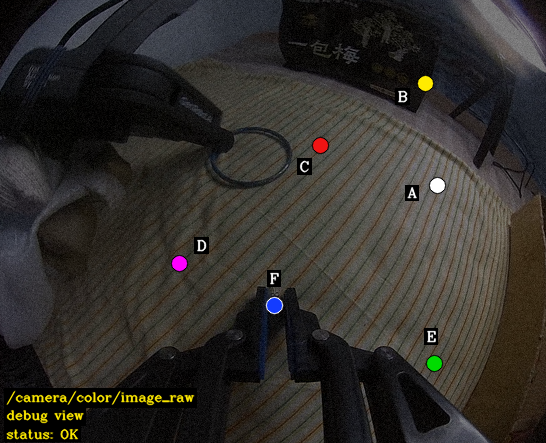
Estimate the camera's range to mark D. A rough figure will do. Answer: 14 cm
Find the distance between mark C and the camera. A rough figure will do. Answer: 18 cm
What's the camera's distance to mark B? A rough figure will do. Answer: 19 cm
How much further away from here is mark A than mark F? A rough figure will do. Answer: 5 cm
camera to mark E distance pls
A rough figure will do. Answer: 9 cm
